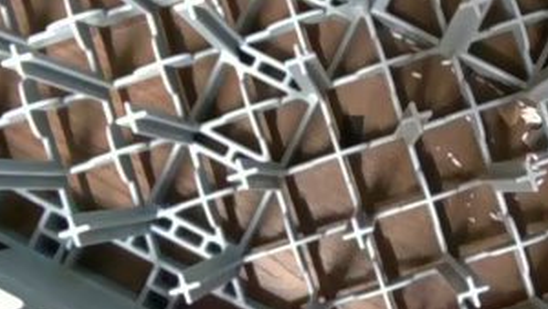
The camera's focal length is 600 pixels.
> What's the camera's distance to point (322, 231)?
Approx. 32.8 centimeters.
> What distance is point (176, 213) from the camera at?
Approx. 33.4 centimeters.
> what depth is point (271, 70) at
Approx. 33.4 centimeters.
> Let me know the depth of point (346, 194).
Approx. 33.1 centimeters.
> What's the distance between point (55, 70) and point (295, 247)?
Approx. 15.4 centimeters.
> Find the real distance, not the image one, between point (271, 70) and point (433, 185).
Approx. 11.0 centimeters.
